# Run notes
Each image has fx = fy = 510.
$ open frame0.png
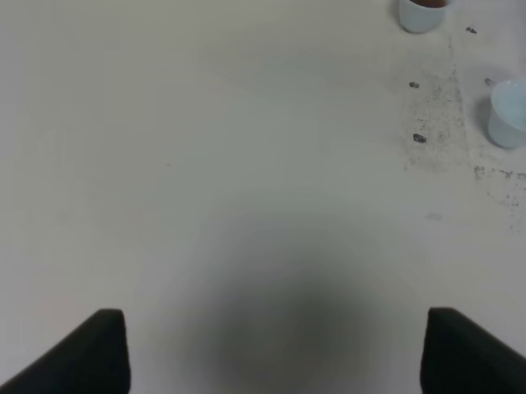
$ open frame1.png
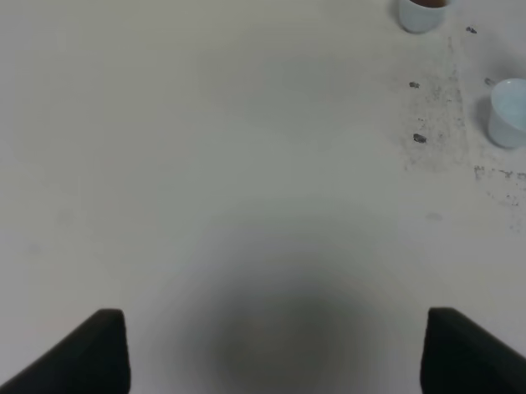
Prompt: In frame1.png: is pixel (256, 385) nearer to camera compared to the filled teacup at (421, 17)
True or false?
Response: true

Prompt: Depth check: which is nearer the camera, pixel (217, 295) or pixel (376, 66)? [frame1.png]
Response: pixel (217, 295)

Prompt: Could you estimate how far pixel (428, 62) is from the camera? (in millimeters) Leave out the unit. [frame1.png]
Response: 456

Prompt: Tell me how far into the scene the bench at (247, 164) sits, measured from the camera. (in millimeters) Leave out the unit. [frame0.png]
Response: 384

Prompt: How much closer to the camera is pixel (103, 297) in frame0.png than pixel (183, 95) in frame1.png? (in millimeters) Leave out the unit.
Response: 96

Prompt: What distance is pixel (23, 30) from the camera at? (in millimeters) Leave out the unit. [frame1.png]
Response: 440

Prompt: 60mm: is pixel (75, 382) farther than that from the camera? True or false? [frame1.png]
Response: true

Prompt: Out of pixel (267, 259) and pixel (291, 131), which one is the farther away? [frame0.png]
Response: pixel (291, 131)

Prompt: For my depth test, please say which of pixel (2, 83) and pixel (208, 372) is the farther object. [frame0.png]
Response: pixel (2, 83)

